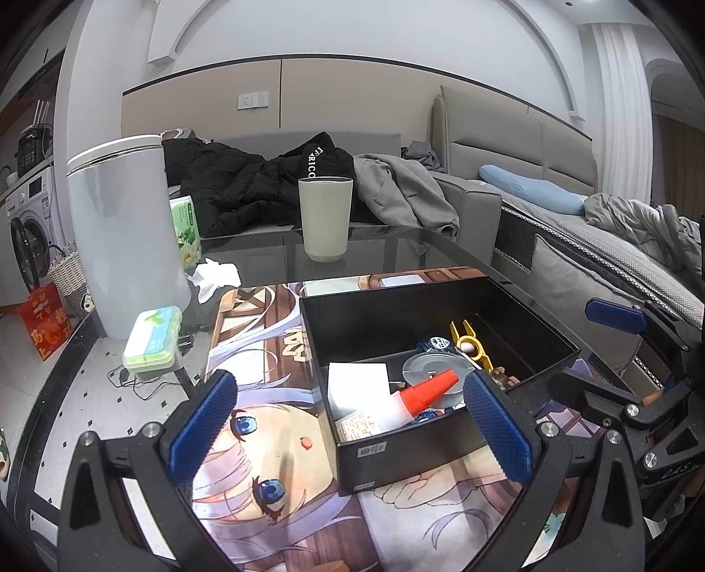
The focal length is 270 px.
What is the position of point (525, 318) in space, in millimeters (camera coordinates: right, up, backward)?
(142, -21, -186)

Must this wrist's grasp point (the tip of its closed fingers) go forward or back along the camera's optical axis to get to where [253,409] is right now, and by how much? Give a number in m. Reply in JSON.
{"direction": "forward", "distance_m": 0.055}

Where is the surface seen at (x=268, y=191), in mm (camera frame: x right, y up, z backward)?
(-265, 326, -799)

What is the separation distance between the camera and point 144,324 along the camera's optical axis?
20.6 centimetres

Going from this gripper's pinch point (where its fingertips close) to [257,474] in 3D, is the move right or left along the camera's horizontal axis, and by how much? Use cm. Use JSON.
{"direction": "left", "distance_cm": 6.0}

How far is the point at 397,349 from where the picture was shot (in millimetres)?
238

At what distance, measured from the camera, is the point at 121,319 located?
232mm

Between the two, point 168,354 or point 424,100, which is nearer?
point 168,354

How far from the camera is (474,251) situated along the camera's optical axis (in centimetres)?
95.7

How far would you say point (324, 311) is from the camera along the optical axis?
19.8 centimetres

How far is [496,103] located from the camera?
4.001 ft

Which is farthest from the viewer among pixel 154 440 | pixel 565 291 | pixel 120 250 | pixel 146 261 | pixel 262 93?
pixel 262 93

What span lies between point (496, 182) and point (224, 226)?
1.276m

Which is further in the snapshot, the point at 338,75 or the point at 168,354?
the point at 338,75

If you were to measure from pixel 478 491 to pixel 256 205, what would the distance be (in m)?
0.861

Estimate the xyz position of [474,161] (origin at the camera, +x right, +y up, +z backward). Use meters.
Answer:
(0.712, 0.759, -1.314)

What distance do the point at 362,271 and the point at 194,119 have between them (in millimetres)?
1441

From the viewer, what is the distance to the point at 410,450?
0.368ft

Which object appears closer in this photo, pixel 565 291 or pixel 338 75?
pixel 565 291

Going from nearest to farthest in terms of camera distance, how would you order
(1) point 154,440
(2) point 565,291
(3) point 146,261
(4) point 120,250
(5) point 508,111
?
1. (1) point 154,440
2. (4) point 120,250
3. (3) point 146,261
4. (2) point 565,291
5. (5) point 508,111

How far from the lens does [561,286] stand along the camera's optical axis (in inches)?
22.09

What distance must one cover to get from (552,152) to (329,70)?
167.1cm

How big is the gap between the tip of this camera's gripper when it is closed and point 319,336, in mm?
81

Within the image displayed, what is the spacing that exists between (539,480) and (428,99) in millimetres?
1750

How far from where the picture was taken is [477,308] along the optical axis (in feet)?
0.800

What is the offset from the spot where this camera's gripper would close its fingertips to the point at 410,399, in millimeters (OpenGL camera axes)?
(35, -28, -17)

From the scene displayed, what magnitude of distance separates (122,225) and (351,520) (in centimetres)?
32.1
